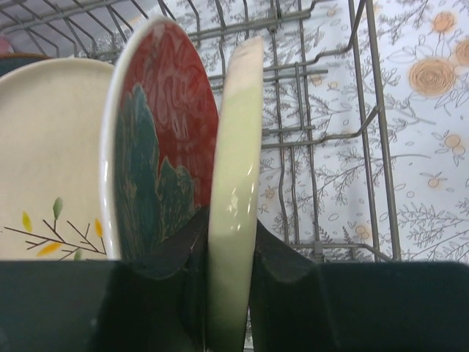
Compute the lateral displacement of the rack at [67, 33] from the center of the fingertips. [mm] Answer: That's 205 mm to the left.
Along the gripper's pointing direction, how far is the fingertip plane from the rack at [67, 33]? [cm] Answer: Roughly 29.0 cm ahead of the tips.
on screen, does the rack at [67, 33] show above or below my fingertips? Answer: In the camera image, the rack at [67, 33] is above the fingertips.
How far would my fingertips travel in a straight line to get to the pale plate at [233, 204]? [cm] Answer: Close to 6.7 cm.
